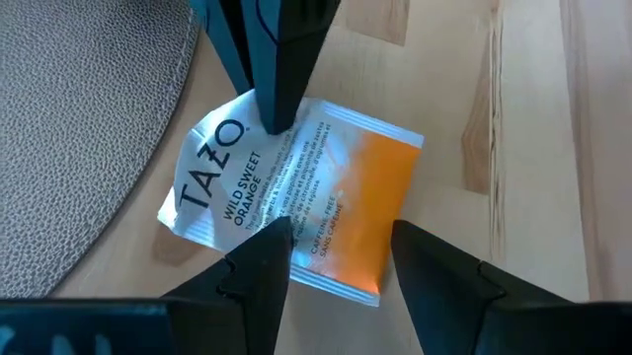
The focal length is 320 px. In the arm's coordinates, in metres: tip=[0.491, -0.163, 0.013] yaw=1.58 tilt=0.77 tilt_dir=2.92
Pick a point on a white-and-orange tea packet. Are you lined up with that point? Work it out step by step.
White-and-orange tea packet: at (296, 202)
Spot straight below the gripper: (347, 236)
Gap right in the picture ≈ -0.018 m
Gap up in the picture ≈ 0.010 m
Picture right, in the arm's axes = (cos(yaw), sin(yaw)) = (cos(1.58), sin(1.58)) = (-0.009, 1.000)
Picture up, in the arm's axes = (-sin(yaw), cos(yaw)) = (-1.000, -0.009)
Move = gap right * picture right + gap up * picture up = -0.018 * (-0.009, 1.000) + 0.010 * (-1.000, -0.009) = (-0.010, -0.018) m
New position = tip + move = (0.491, -0.163) + (-0.010, -0.018) = (0.481, -0.181) m
Length of the move = sqrt((-0.010)^2 + (-0.018)^2) = 0.021 m
Lined up (within 0.02 m)? 0.021 >= 0.02, so no
